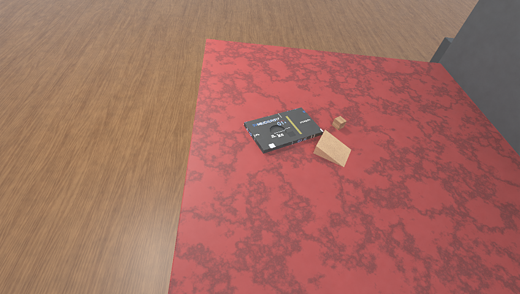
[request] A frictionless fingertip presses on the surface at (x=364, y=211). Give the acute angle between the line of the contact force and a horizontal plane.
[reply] 90°
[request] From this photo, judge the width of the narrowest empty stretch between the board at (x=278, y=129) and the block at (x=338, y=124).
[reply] 4.6 cm
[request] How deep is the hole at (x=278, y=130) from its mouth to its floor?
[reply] 0.5 cm
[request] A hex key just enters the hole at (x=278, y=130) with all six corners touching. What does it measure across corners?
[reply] 3.9 cm
